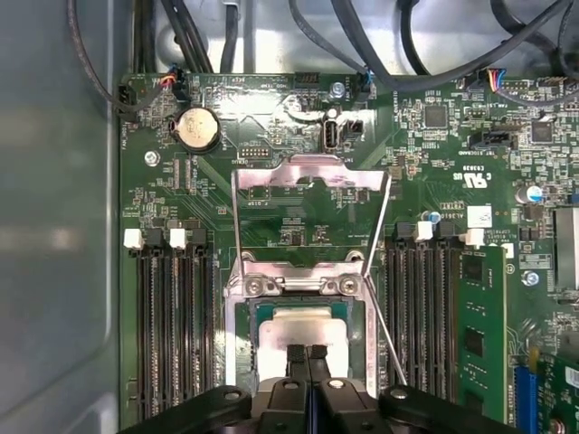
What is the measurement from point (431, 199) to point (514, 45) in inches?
3.34

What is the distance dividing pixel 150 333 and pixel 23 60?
125 millimetres

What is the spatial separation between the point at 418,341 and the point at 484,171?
95mm

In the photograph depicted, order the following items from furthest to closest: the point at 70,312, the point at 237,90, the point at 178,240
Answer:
the point at 237,90, the point at 178,240, the point at 70,312

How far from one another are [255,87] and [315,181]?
5.7cm

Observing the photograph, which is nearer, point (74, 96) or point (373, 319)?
point (74, 96)

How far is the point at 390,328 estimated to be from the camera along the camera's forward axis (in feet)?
0.597

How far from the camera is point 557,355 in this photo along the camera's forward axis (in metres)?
0.165

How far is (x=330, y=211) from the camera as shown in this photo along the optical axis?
7.25 inches

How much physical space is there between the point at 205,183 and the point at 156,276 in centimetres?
5.2

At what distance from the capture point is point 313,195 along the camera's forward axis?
184 mm

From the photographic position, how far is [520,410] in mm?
182

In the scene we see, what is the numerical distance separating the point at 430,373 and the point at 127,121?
200 millimetres

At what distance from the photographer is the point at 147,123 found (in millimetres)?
181

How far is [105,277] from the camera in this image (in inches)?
6.71

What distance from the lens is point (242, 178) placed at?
0.446 ft

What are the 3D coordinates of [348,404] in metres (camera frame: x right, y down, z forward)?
(0.017, 0.051, 0.100)

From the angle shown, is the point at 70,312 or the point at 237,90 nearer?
the point at 70,312

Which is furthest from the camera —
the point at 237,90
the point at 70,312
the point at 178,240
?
the point at 237,90

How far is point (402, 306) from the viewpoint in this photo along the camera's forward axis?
182mm

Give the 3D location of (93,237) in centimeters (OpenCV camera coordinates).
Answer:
(-8.7, 0.7, 16.0)

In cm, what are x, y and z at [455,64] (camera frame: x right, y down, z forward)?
(9.6, -8.9, 20.2)

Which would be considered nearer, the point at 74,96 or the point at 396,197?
the point at 74,96
